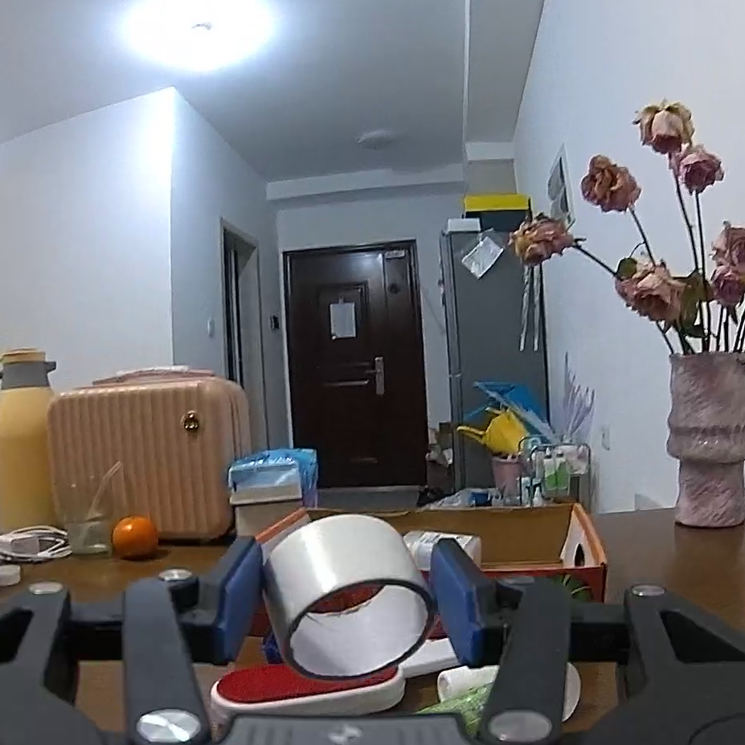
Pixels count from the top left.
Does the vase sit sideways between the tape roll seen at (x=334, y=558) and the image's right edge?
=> yes
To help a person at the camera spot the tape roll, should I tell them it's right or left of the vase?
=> left
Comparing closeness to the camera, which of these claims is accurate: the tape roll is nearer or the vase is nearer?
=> the tape roll is nearer
